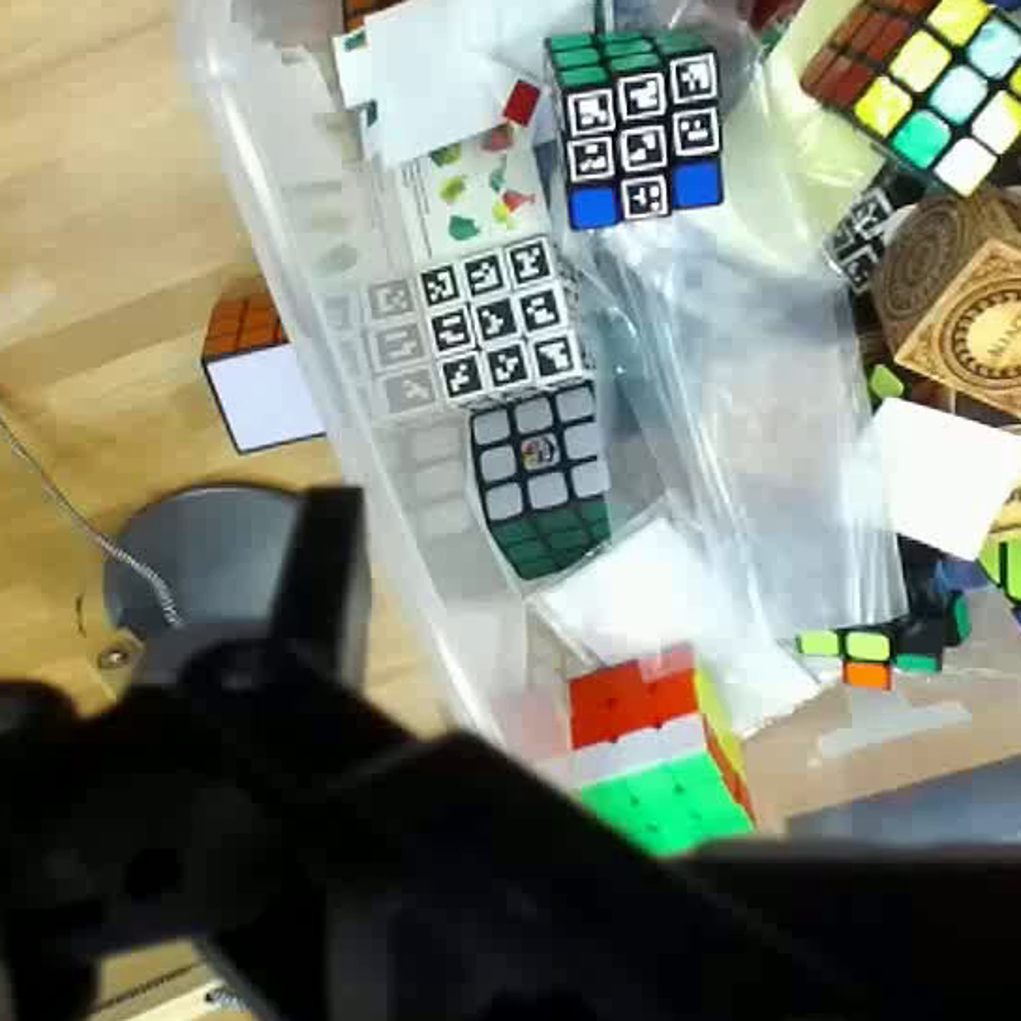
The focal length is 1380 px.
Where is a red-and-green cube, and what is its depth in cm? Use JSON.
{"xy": [661, 753], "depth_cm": 52.8}
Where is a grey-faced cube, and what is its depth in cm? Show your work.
Position in the image: (537, 453)
Opposite edges: (528, 396), (554, 574)
Size in the image = sqrt((554 - 528)^2 + (574 - 396)^2) = 180 px
True size: about 7.1 cm
Distance = focal length * true size / size in the image = 1380 * 7.1 / 180 = 54.4 cm
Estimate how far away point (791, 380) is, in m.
0.52
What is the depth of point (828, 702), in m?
0.76
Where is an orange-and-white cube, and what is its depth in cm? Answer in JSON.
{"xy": [258, 378], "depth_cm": 65.6}
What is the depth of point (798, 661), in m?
0.56
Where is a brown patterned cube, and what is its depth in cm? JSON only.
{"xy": [1008, 312], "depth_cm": 48.6}
